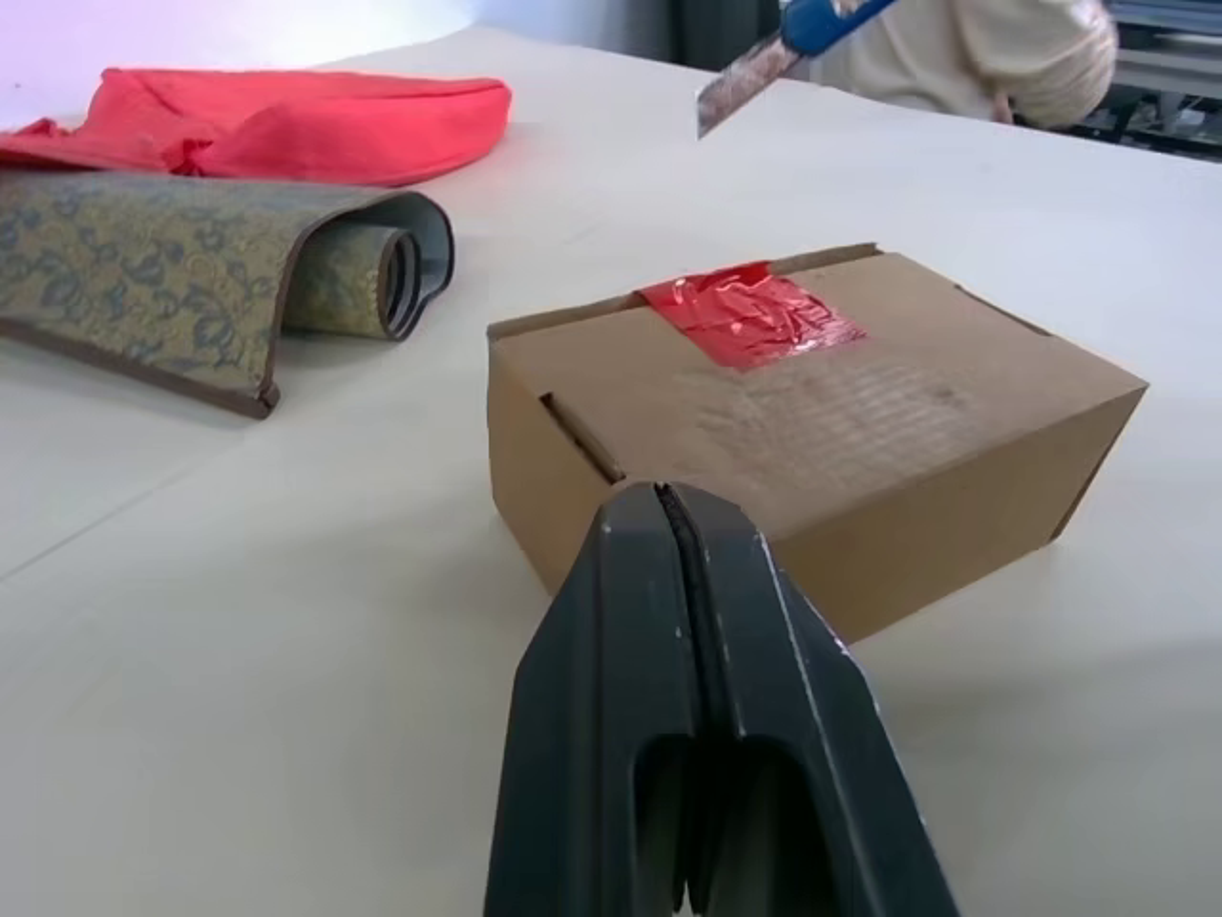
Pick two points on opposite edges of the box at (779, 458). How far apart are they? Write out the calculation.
True span ≈ 16.4 cm
Edge pixels: (507, 519), (1137, 379)
Span in the image = √((1137 - 507)² + (519 - 379)²) = 645 px
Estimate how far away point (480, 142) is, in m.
0.45
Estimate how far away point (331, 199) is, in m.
0.28
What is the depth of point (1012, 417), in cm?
16.9
